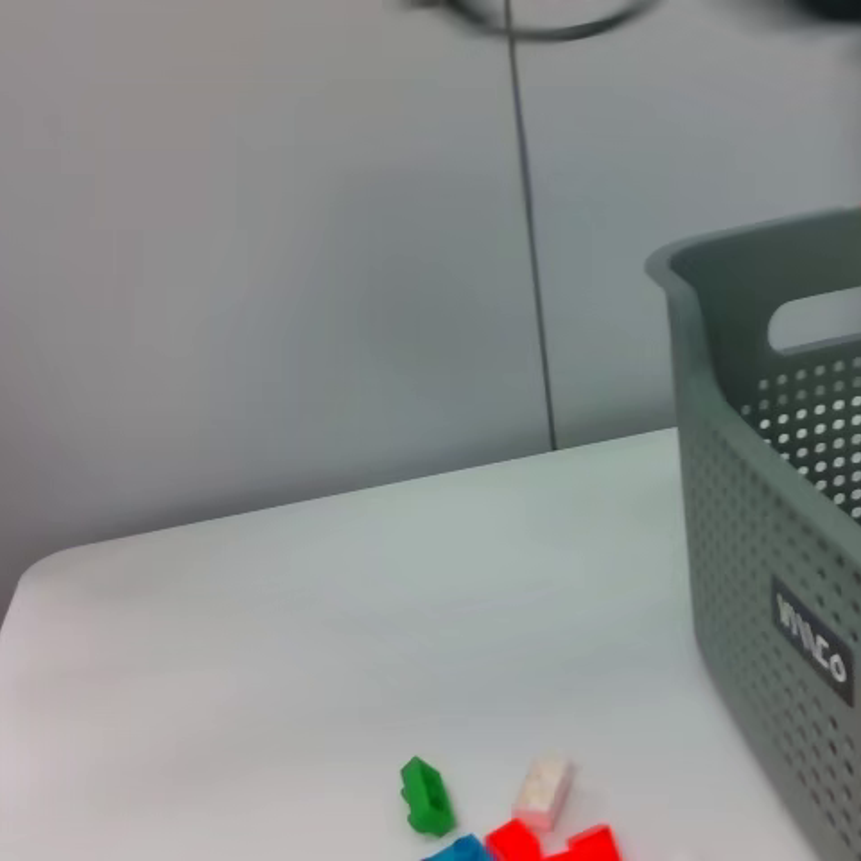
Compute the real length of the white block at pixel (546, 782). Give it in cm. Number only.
3.2
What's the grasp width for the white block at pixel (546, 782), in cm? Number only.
1.8
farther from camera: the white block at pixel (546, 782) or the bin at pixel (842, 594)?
white block
